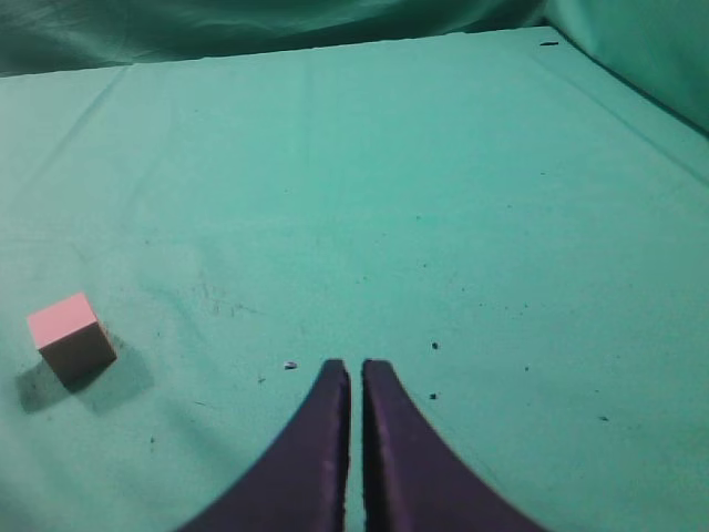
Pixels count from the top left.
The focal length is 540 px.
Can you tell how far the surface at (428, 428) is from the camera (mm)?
roughly 87 mm
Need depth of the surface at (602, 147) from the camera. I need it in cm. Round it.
roughly 43 cm
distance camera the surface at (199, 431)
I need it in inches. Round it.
roughly 10 in
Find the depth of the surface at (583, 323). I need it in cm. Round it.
roughly 29 cm
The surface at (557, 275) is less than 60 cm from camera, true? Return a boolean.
true
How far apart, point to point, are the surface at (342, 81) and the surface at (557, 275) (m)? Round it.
roughly 0.35 m
